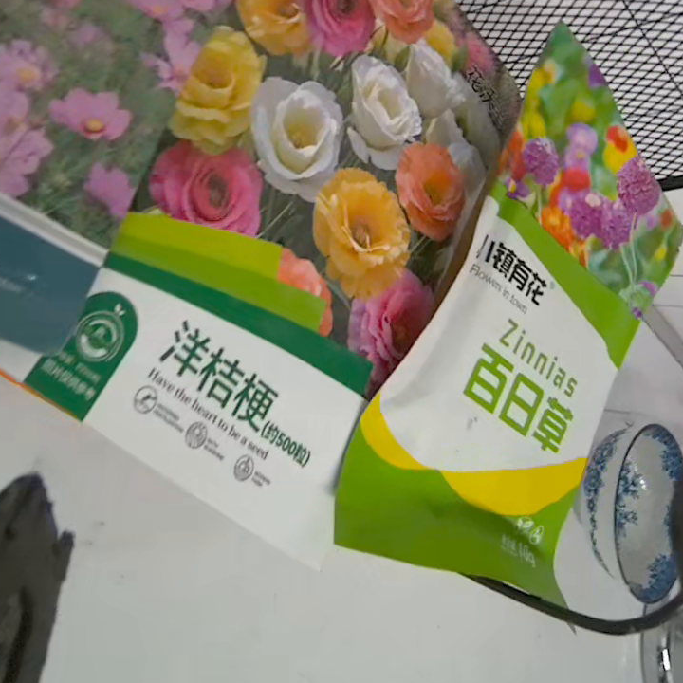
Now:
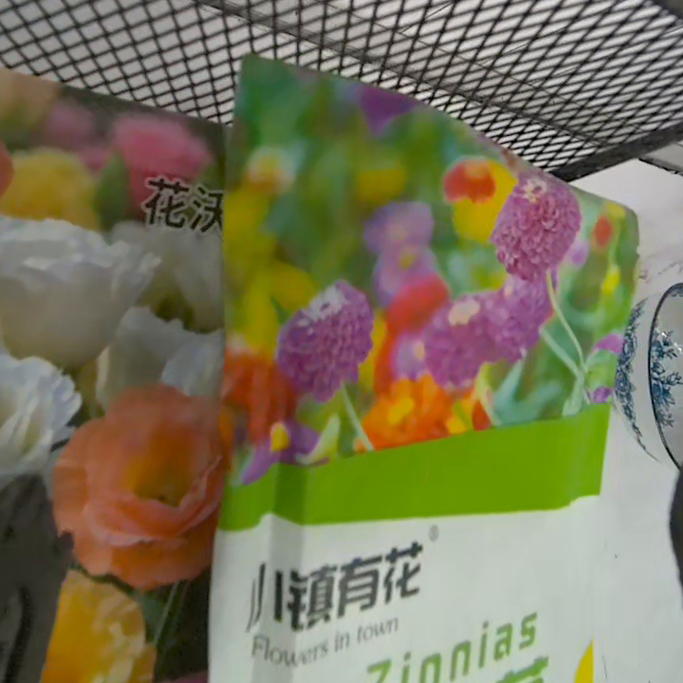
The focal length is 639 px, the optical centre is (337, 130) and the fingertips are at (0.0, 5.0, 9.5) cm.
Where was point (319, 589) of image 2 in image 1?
[508, 258]
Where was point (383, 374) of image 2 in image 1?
[553, 198]
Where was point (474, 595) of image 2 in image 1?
[557, 336]
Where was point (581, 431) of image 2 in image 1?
[623, 313]
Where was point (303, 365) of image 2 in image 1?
[531, 161]
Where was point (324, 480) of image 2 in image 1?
[523, 215]
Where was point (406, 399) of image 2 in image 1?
[557, 218]
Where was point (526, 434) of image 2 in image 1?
[598, 288]
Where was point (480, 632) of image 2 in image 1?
[553, 358]
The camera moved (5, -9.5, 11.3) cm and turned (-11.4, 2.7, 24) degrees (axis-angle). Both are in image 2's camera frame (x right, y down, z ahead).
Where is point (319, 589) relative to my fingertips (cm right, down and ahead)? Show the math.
In image 1: (508, 258)
Lens distortion: small
Corrected for the turn = (508, 258) rotated by (11.4, -2.7, -24) degrees = (486, 60)
Parallax in y = 60 - 589 = -529 px
Pixels from centre = 60 - 130 = -70 px
Depth = (focal length * move down - pixels from centre * move ahead) / parallax = (639 * (-9.5) - (-70) * 11.3) / (-529) = (-6070.5 - (-791)) / (-529) = -5279.5 / (-529) = 10.0 cm
Right of the camera ~ -0.3 cm
Down from the camera ~ 6.7 cm
From the fingertips = (right, down, depth) - fingertips = (-0.3, 6.7, 10.0) - (0.0, 5.0, 9.5) = (-0.3, 1.7, 0.5) cm
If I closed now, would that point be between the fingertips? maybe
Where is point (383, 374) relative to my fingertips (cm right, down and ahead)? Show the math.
In image 1: (553, 198)
Lens distortion: small
Corrected for the turn = (553, 198) rotated by (11.4, -2.7, -24) degrees = (506, -13)
Parallax in y = -13 - 374 = -387 px
Pixels from centre = -13 - 130 = -143 px
Depth = (focal length * move down - pixels from centre * move ahead) / parallax = (639 * (-9.5) - (-143) * 11.3) / (-387) = (-6070.5 - (-1615.9)) / (-387) = -4454.6 / (-387) = 11.5 cm
Right of the camera ~ 0.8 cm
Down from the camera ~ 4.1 cm
From the fingertips = (right, down, depth) - fingertips = (0.8, 4.1, 11.5) - (0.0, 5.0, 9.5) = (0.8, -0.9, 2.0) cm
If I closed now, would that point be between the fingertips? no
